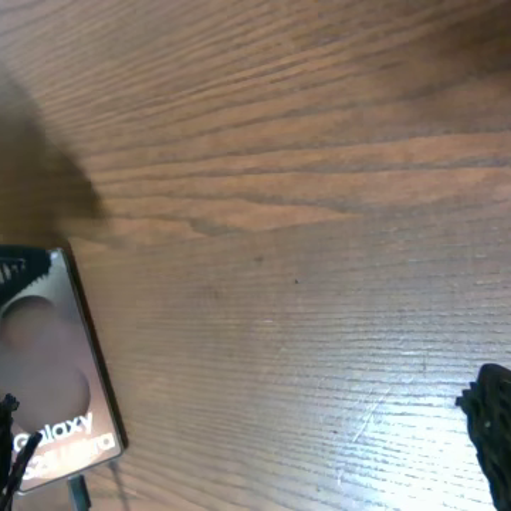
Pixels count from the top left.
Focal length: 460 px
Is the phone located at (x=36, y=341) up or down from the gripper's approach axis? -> Go down.
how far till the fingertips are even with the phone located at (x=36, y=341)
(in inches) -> Looks like 8.6 in.
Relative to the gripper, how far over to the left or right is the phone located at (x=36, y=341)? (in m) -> Should be 0.144 m to the left.
